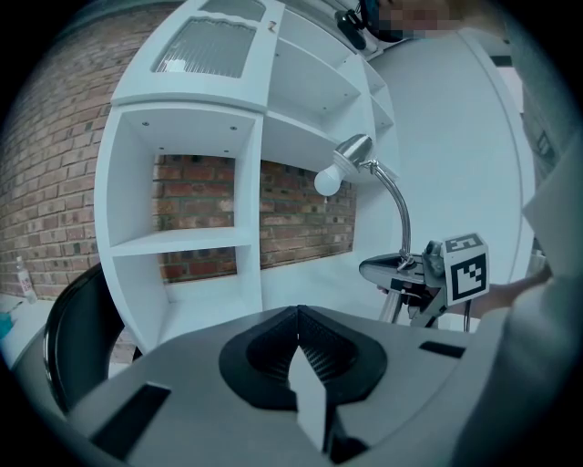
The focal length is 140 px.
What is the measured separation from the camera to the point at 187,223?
1.364ft

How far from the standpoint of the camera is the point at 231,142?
0.956 feet

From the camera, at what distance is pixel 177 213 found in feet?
1.285

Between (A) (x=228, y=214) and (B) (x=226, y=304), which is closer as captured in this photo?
(B) (x=226, y=304)

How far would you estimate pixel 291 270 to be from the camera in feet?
1.969

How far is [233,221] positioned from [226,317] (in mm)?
337

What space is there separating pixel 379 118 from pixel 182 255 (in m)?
1.057

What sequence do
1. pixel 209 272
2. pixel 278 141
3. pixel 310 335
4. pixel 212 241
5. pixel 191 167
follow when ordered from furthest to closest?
pixel 209 272 → pixel 191 167 → pixel 278 141 → pixel 212 241 → pixel 310 335

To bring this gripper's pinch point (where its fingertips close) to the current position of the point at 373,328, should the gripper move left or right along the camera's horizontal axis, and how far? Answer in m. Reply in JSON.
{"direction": "right", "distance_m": 0.039}

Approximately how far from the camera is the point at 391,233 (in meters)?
0.637

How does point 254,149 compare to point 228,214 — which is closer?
point 254,149

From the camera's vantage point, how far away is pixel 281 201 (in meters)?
0.600

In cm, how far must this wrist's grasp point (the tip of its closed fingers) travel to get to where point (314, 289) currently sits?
46.7

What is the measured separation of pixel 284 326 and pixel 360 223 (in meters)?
0.835

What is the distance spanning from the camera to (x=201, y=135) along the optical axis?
0.782ft

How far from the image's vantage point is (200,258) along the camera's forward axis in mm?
453

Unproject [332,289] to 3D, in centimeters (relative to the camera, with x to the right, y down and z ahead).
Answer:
(16.9, 23.1, 55.0)

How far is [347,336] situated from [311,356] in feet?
0.147

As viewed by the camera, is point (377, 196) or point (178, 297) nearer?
point (178, 297)

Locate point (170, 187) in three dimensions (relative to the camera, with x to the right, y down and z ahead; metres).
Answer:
(-0.416, -0.163, 0.364)

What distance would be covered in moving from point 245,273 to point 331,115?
2.443 feet

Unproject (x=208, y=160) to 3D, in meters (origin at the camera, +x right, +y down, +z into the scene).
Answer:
(-0.304, -0.270, 0.412)

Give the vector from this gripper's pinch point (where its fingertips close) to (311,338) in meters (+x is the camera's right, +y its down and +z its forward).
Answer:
(0.005, 0.021, -0.026)

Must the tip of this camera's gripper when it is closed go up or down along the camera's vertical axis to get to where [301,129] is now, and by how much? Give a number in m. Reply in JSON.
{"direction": "up", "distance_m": 0.297}

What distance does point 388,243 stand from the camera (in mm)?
653

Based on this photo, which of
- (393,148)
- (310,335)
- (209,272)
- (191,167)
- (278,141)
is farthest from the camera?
(393,148)

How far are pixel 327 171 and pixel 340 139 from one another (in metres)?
0.442
